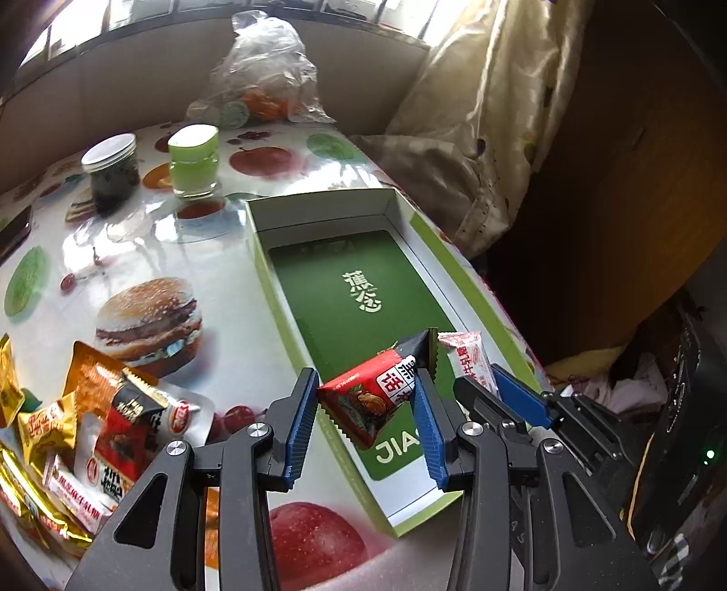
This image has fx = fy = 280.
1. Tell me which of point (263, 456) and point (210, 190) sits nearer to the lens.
Point (263, 456).
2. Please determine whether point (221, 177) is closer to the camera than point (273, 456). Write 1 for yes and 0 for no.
0
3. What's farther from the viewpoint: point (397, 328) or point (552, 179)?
Point (552, 179).
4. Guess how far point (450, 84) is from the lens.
484 mm.
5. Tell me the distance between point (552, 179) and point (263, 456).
872 mm.
